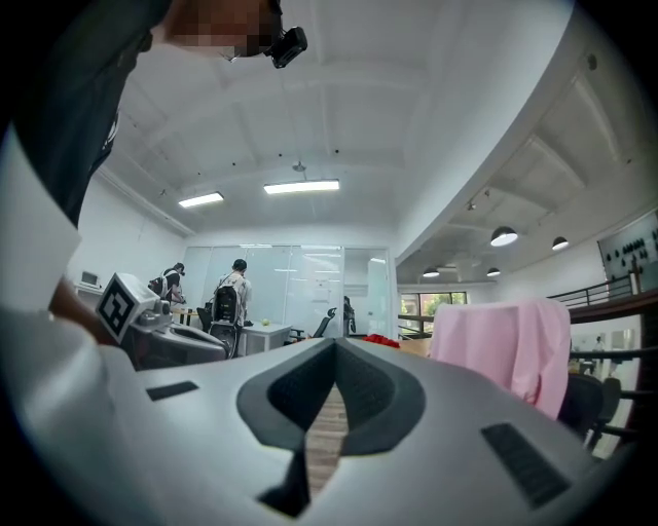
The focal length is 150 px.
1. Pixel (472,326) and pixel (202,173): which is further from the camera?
Farther: pixel (202,173)
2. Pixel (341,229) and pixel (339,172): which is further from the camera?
Farther: pixel (341,229)
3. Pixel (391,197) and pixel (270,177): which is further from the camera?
Farther: pixel (391,197)
